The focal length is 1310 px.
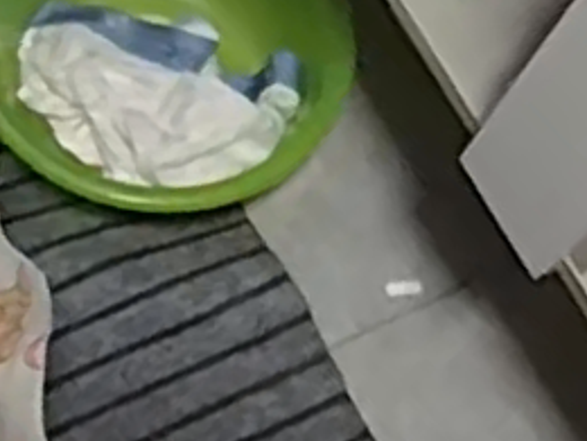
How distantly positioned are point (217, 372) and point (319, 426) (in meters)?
0.082

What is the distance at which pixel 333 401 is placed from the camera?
3.195 ft

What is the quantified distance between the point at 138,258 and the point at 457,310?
9.59 inches

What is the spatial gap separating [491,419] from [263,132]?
268mm

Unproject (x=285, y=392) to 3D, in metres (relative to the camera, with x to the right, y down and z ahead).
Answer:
(-0.007, 0.124, 0.967)

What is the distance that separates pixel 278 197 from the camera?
1.007 m

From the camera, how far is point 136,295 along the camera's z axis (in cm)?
96.2

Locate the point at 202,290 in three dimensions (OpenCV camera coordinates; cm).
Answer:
(-6.8, 5.2, 96.8)

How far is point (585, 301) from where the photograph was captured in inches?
29.63

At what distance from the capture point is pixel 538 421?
99.7cm

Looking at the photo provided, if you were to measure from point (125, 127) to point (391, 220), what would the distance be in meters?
0.219

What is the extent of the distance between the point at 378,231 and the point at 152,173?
18.9cm

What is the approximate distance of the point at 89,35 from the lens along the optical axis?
989 millimetres

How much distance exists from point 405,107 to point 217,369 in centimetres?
24.8

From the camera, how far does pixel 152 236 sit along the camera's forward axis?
3.221ft

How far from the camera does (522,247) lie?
723 millimetres

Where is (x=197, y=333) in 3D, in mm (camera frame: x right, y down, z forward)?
(-71, 83, 964)

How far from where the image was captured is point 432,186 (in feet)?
3.396
